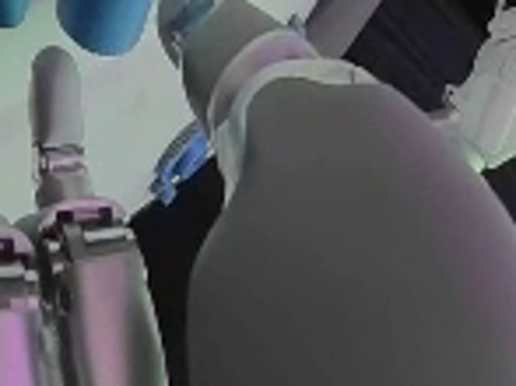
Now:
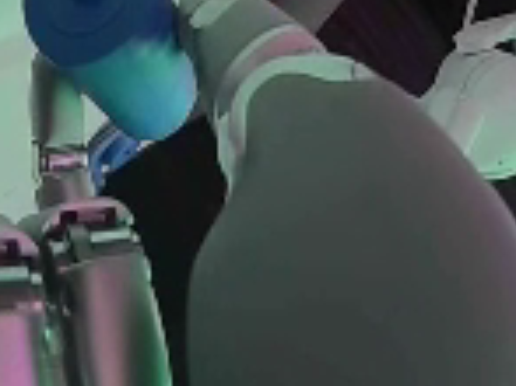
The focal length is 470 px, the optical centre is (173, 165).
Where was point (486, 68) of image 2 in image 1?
out of view
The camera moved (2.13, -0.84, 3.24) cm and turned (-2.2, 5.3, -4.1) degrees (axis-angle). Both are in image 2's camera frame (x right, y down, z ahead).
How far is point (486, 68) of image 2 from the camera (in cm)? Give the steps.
Same point in image 1: out of view, so can't triangulate
Depth ≈ 32.6 cm
